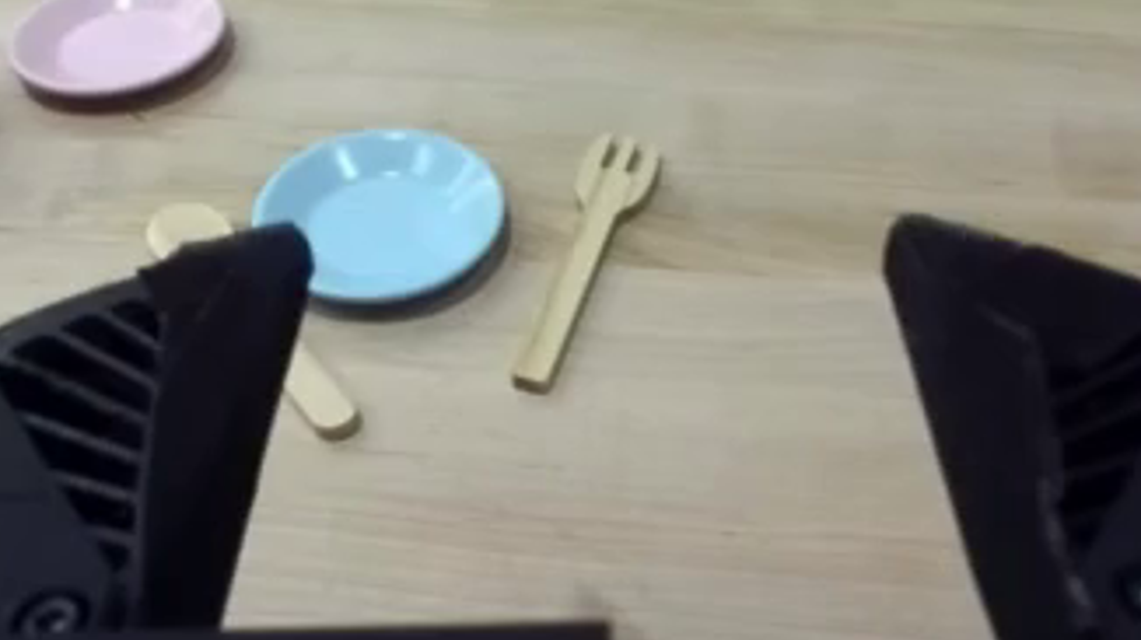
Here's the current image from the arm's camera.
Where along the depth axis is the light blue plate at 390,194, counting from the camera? Close to 421 mm.
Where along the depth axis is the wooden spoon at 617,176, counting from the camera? Close to 429 mm.
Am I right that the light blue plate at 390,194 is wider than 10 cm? no
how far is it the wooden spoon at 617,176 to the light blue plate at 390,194 The distance is about 76 mm.
